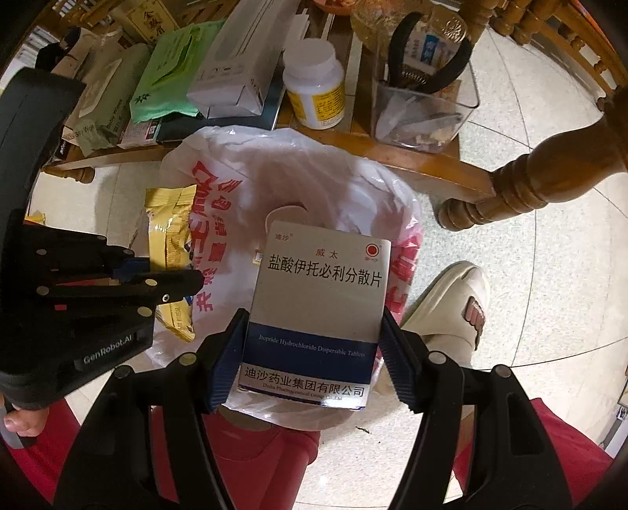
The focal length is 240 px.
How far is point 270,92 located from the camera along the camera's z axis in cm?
19.9

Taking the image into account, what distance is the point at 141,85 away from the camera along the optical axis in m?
0.18

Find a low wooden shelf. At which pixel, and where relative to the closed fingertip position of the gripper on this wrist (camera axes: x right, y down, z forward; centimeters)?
(412, 157), offset (9.2, -12.6, 7.4)

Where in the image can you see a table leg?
[522, 188]

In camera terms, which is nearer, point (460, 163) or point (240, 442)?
point (460, 163)

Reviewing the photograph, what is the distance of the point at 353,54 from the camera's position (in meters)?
0.22

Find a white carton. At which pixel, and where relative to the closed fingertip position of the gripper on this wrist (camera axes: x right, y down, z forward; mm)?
(232,75), offset (-70, -186, 25)

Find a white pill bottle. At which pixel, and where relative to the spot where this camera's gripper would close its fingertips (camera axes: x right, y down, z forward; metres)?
[316,88], offset (0.001, -0.157, 0.019)

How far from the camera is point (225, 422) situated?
0.27m

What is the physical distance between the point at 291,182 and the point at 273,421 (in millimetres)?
210

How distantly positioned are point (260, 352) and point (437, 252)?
350 millimetres

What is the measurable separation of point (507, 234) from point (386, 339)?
0.42 metres

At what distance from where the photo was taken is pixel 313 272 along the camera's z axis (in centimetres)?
10.7

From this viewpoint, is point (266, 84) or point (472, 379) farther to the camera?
point (266, 84)

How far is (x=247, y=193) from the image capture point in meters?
0.27

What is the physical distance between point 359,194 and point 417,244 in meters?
0.07

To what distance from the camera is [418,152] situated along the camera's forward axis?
202 mm

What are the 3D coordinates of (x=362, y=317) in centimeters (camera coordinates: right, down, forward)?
(2.1, 2.8, 10.1)

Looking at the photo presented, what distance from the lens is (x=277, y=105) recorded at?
0.20m

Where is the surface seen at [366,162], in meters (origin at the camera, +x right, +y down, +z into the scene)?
(0.036, -0.062, 0.157)

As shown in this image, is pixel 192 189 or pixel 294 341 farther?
pixel 192 189
